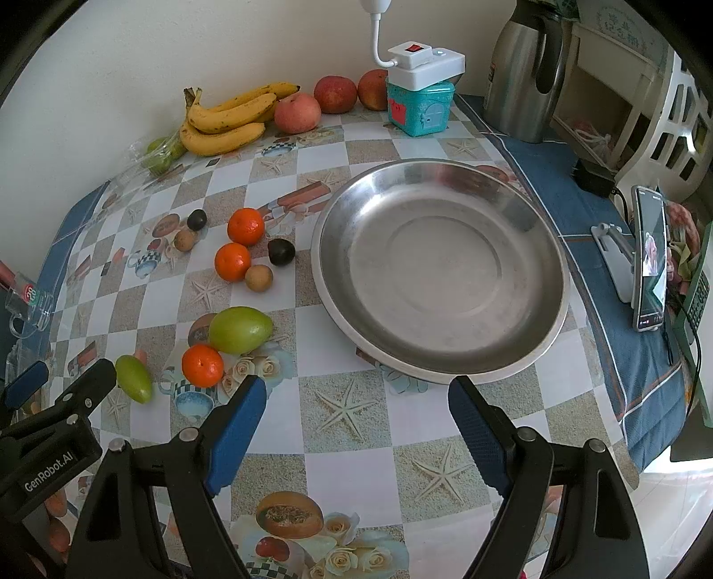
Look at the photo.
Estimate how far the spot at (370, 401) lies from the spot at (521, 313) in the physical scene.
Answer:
Roughly 15.5 centimeters.
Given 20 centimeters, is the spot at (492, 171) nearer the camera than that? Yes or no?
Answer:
no
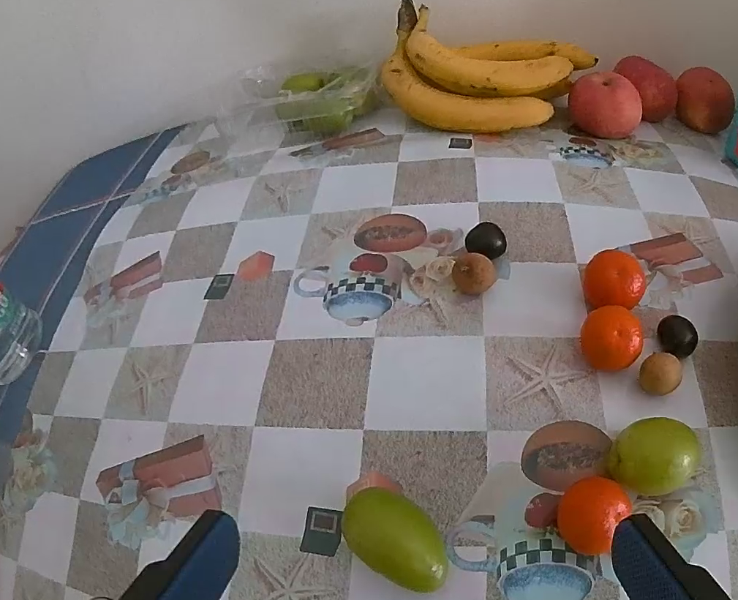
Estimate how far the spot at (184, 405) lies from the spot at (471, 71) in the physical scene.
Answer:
Roughly 36.9 centimeters.
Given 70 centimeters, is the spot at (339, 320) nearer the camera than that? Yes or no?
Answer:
yes
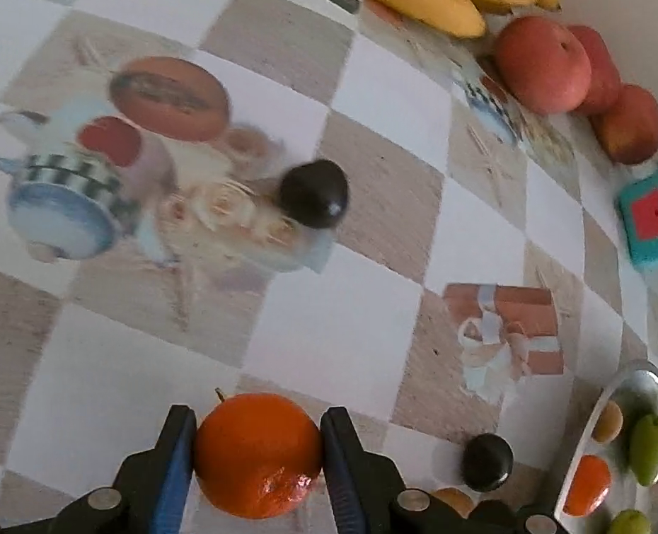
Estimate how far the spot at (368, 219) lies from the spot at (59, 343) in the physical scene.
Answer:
Roughly 13.3 centimeters.
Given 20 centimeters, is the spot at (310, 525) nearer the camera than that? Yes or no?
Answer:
yes
